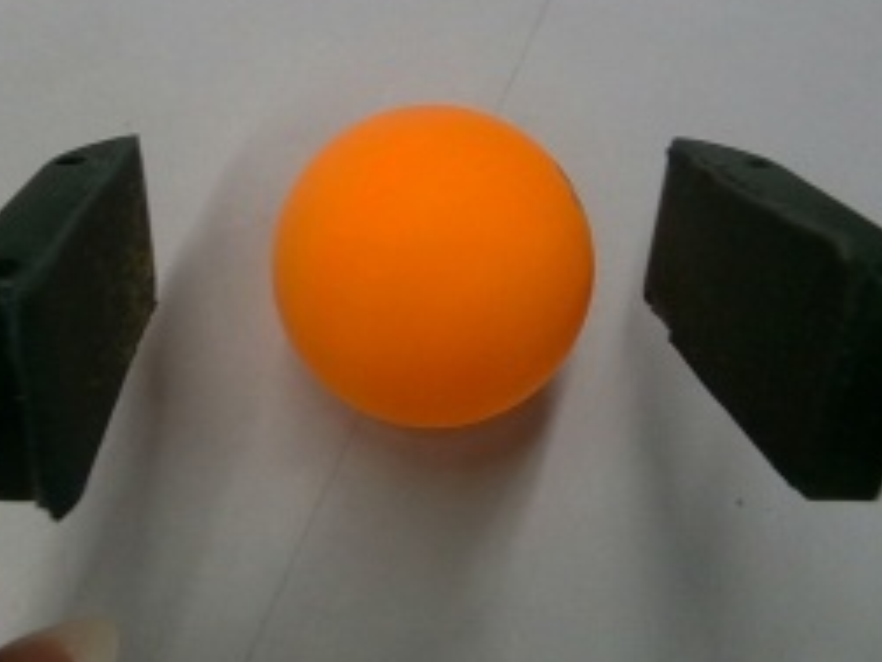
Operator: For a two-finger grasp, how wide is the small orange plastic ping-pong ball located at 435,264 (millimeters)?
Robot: 37 mm.
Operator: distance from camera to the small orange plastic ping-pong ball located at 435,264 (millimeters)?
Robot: 80 mm.
